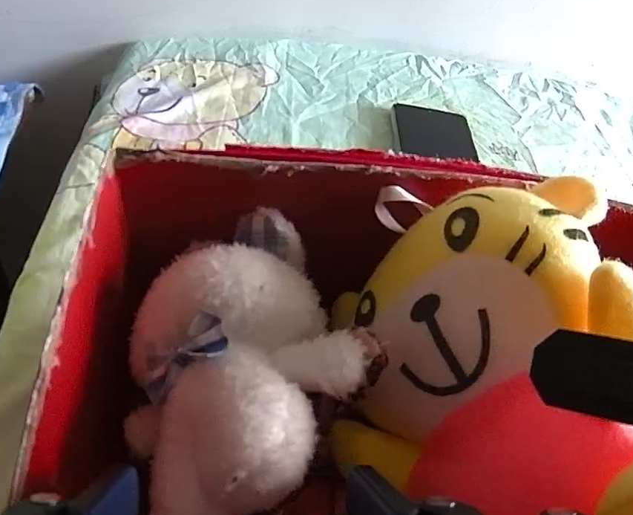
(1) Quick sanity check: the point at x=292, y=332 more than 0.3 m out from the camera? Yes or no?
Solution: no
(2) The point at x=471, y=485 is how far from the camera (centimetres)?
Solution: around 16.4 cm
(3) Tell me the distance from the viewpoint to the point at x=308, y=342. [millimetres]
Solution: around 188 mm
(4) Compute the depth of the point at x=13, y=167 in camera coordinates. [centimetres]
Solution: around 69.2 cm
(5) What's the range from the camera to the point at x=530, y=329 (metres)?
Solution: around 0.171 m
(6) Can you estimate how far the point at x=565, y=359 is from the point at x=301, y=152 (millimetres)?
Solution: around 158 mm
